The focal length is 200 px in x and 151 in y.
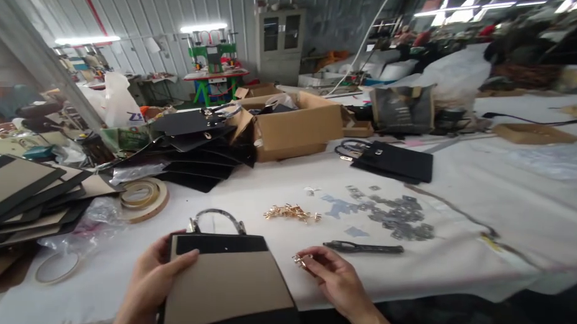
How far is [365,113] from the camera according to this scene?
1.223 metres

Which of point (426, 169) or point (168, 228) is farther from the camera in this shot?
point (426, 169)

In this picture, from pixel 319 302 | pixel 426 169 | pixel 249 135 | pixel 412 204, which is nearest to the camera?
pixel 319 302

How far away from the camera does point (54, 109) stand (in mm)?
694

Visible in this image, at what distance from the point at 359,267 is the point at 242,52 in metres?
4.951

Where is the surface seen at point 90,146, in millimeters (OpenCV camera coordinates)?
(-764, -89, 591)

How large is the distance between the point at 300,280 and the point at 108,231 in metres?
0.469

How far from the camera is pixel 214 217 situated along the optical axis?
0.506 metres

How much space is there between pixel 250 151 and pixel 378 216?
0.491 m

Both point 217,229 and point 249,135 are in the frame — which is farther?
point 249,135

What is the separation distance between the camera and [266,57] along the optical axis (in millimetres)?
4088

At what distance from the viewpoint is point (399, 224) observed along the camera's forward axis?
23.02 inches

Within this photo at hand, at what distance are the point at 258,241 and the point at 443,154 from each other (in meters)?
0.858

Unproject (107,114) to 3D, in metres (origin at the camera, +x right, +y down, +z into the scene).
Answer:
(-0.778, -0.284, 0.686)

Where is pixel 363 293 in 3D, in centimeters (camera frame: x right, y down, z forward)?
(11.7, 29.1, 35.8)

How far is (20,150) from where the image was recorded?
25.60 inches

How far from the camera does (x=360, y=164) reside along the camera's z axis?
31.74 inches

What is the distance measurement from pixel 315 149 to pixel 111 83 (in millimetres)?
939

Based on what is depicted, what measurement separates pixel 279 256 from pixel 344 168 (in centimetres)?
48.2

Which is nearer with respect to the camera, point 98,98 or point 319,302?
point 319,302

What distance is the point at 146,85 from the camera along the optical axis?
12.539 feet

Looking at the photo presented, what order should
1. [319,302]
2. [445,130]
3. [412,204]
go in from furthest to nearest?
1. [445,130]
2. [412,204]
3. [319,302]

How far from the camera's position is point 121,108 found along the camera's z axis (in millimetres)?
720
